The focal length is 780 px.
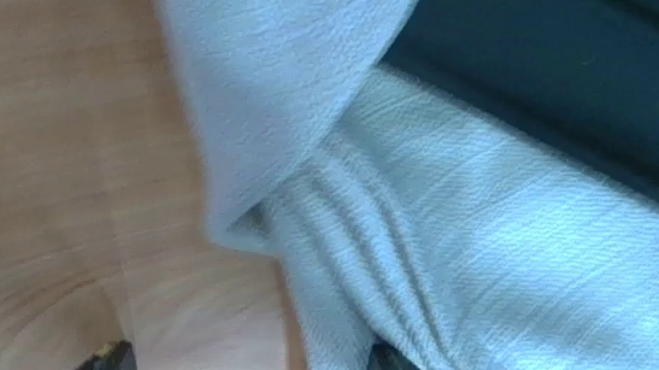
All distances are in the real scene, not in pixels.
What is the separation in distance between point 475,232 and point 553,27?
5.0 cm

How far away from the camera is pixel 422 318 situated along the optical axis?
0.15 meters

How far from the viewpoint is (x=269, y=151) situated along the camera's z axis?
0.12 meters

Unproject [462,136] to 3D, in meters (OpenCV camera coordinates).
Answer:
(0.024, -0.008, 0.148)

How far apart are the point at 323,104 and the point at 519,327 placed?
7.5cm

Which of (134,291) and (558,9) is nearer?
(558,9)

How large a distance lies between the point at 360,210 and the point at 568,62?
0.04 m

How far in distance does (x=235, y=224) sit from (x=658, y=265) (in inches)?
3.75

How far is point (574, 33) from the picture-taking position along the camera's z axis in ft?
0.38

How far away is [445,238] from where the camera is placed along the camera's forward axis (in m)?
0.15

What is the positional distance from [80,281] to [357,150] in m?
0.06

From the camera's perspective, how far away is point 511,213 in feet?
0.51

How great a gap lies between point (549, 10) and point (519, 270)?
6.3 cm

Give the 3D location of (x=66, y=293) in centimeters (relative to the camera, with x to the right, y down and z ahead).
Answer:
(-4.8, 2.0, 13.8)

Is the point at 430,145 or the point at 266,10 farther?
the point at 430,145

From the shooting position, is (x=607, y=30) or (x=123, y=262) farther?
(x=123, y=262)

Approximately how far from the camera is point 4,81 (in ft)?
0.39

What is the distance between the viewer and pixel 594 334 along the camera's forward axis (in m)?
0.17

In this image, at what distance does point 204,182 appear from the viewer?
14.0cm

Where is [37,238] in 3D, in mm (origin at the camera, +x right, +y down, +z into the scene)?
(-51, 9, 131)

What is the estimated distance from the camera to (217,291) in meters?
0.15
